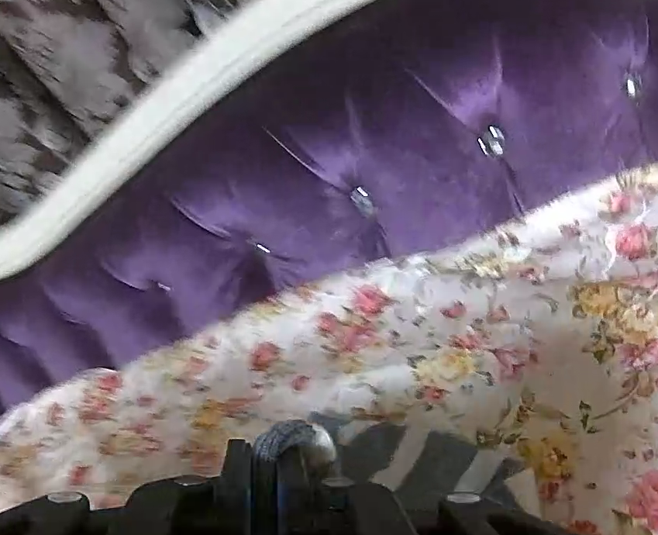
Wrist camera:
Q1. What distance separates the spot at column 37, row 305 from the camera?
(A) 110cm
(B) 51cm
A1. (B) 51cm

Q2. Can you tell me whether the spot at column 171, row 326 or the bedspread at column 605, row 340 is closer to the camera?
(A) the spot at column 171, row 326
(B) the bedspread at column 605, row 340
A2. (B) the bedspread at column 605, row 340

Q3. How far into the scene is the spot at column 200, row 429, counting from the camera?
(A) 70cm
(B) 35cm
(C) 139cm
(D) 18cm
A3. (B) 35cm

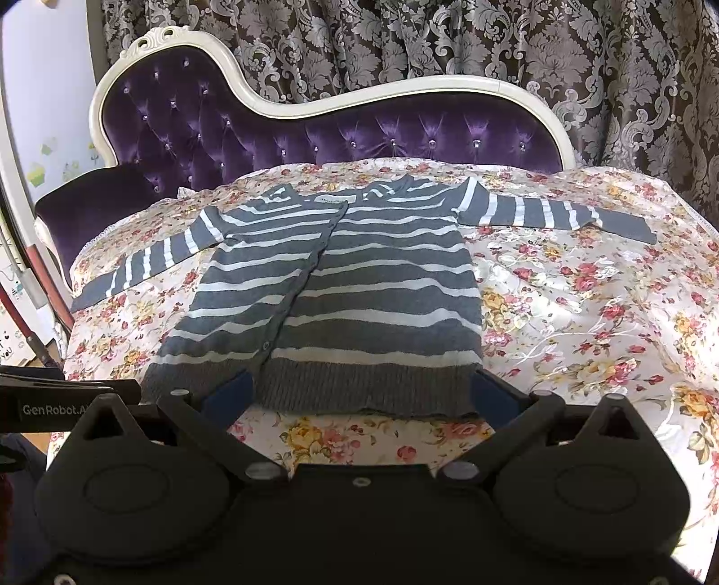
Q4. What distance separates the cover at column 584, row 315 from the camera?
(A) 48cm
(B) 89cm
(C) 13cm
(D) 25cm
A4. (D) 25cm

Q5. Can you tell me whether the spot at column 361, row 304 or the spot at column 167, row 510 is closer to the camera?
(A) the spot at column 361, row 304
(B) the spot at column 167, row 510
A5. (B) the spot at column 167, row 510

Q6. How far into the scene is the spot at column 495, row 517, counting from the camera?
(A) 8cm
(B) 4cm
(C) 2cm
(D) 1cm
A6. (B) 4cm

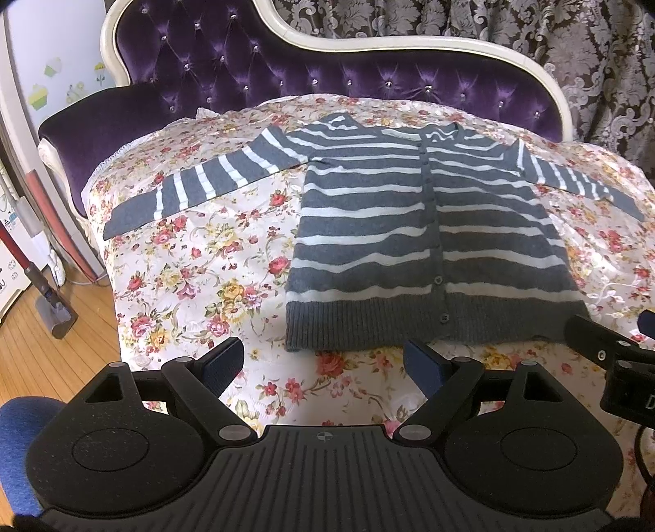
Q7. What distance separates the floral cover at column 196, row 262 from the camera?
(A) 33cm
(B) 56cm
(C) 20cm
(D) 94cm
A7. (A) 33cm

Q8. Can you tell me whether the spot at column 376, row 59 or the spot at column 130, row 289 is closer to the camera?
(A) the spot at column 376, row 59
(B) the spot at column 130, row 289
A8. (B) the spot at column 130, row 289

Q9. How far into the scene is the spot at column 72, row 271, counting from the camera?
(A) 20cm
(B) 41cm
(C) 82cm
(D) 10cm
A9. (C) 82cm

